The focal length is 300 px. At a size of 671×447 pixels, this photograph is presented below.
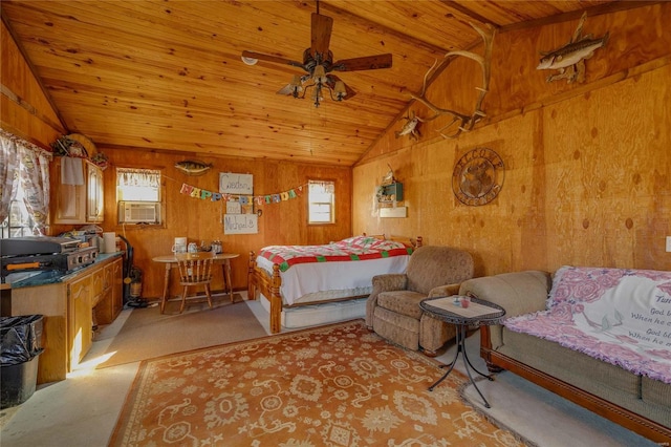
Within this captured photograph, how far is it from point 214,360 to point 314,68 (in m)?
2.71

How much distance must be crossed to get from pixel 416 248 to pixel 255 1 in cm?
332

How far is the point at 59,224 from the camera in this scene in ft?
11.2

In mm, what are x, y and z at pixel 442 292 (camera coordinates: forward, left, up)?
(2758, -993, -634)

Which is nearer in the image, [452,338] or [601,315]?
[601,315]

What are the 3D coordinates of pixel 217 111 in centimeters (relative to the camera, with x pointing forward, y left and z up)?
(420, 166, 157)

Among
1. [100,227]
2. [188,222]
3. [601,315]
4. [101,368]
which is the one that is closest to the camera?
[601,315]

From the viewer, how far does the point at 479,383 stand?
92.2 inches

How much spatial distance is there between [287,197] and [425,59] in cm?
321

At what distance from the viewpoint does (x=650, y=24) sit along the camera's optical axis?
7.17 feet

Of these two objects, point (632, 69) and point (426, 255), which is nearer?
point (632, 69)

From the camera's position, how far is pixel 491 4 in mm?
2797

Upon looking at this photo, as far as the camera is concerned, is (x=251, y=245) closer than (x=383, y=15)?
No

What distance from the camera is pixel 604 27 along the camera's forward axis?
2.42 meters

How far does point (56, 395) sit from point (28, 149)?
2.24 meters

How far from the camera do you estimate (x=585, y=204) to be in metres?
2.59

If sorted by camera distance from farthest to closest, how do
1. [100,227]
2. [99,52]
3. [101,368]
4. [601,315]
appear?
[100,227] > [99,52] > [101,368] > [601,315]

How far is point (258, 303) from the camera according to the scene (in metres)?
4.56

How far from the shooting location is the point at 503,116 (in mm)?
3229

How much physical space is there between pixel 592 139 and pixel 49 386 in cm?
484

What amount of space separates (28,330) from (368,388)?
2490mm

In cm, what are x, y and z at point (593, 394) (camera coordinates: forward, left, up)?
(178, -154, -102)

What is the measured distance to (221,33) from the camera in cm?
308
